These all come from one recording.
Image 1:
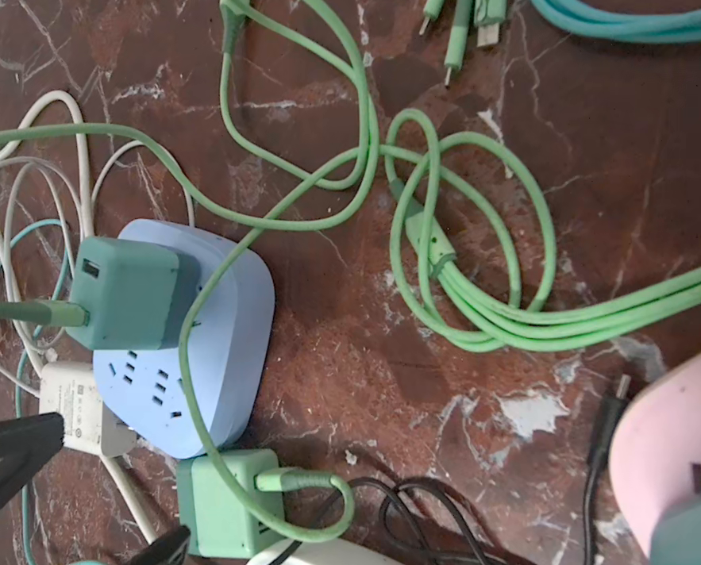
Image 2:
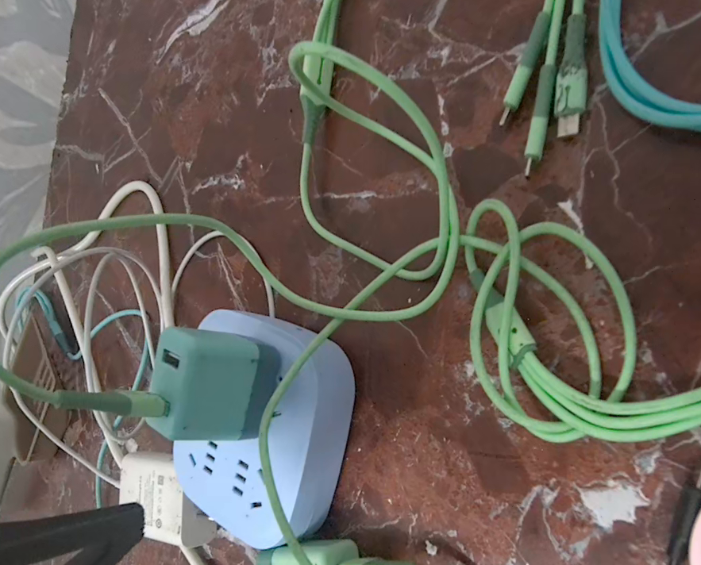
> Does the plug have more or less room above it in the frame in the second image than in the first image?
more
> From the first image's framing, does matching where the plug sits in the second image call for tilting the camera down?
no
